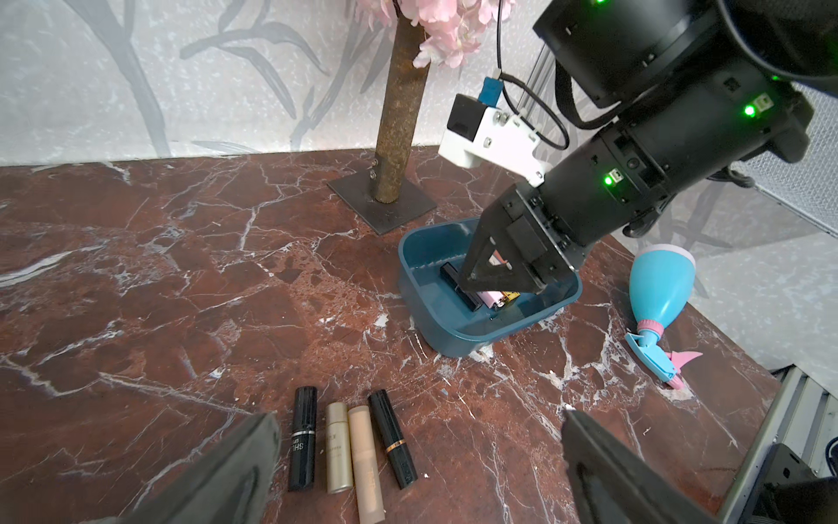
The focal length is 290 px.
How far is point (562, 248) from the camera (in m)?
0.183
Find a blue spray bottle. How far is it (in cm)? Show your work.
Pixel: (661, 279)
Opposite edges: (656, 244), (666, 382)
Size in the image = √((666 − 656)² + (382 − 244)²) = 138 px
Actual size ≈ 21.0 cm
Distance = focal length × actual size ÷ size in the image = 290 × 21.0 ÷ 138 = 44.1 cm
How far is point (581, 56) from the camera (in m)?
0.148
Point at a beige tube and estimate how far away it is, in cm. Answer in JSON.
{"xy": [338, 457], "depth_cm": 25.0}
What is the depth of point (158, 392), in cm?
26.2
